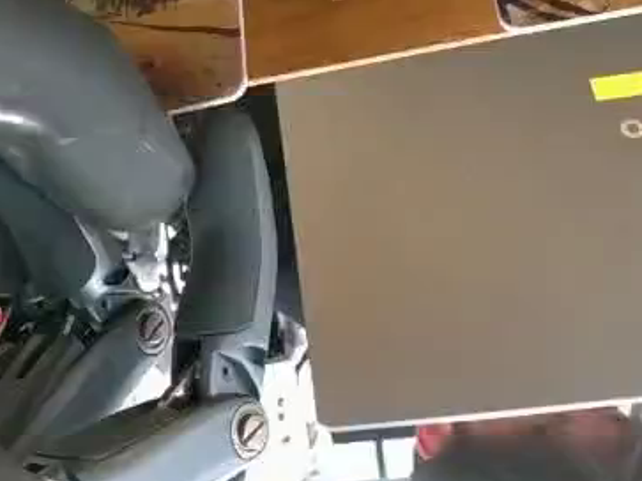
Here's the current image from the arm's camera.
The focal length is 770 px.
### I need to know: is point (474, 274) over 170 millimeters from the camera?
yes

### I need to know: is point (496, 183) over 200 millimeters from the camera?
yes

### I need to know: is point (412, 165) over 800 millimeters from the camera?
no

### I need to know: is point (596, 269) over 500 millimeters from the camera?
no

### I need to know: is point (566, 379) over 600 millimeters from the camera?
no

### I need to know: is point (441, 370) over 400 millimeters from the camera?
no

